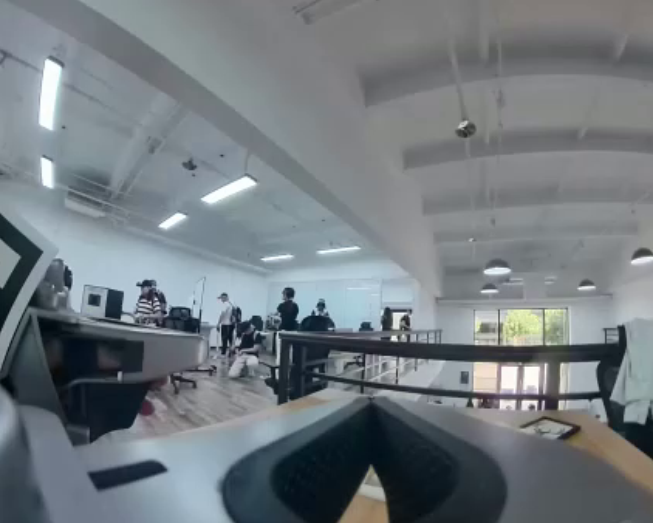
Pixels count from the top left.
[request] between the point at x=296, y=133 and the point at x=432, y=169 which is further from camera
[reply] the point at x=432, y=169
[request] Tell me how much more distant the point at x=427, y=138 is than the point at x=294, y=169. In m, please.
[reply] roughly 1.29 meters
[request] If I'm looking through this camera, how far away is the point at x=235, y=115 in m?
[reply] roughly 1.24 meters
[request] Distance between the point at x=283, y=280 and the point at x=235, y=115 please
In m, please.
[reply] roughly 5.54 meters
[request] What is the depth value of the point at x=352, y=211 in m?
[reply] roughly 2.26 meters
